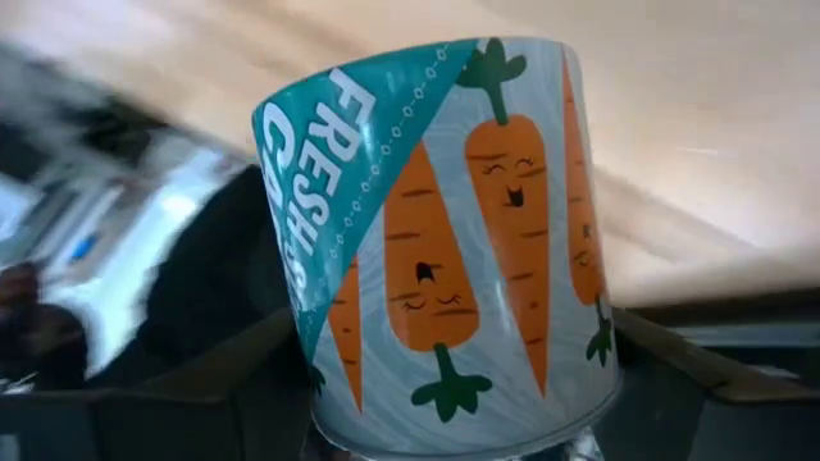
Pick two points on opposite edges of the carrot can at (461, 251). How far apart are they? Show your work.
True span ≈ 5.5 cm
Edge pixels: (285, 275), (599, 233)
Span in pixels = √((599 - 285)² + (275 - 233)²) = 317 px
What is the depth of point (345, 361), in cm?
6.6
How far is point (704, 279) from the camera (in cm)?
21.4
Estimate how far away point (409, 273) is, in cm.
6.0
